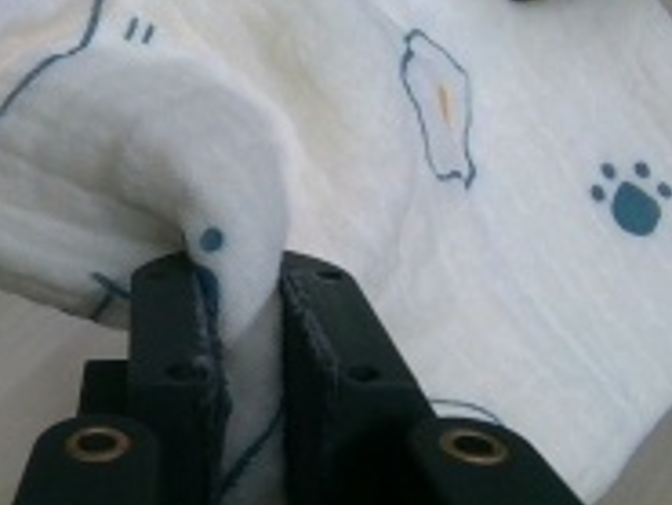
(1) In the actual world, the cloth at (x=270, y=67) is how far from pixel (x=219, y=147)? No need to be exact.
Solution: Estimated: 3 centimetres.
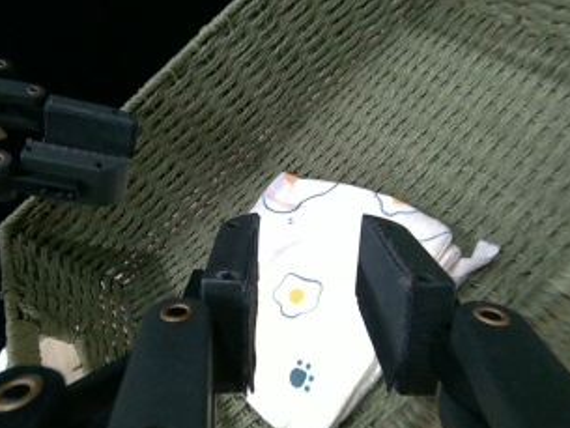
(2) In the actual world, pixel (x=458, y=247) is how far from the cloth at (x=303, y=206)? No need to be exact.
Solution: Estimated: 10 centimetres.
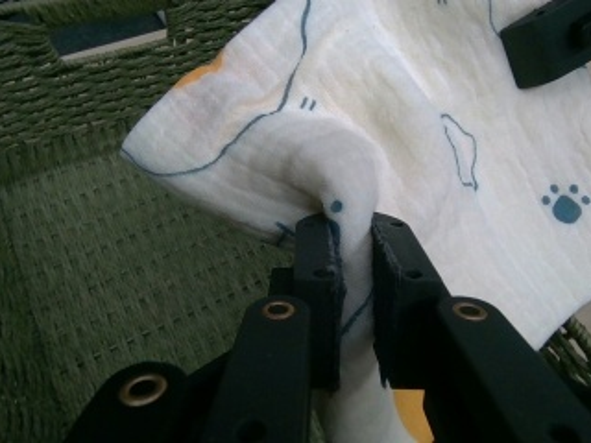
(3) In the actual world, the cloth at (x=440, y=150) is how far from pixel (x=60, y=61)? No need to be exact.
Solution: Estimated: 29 centimetres.
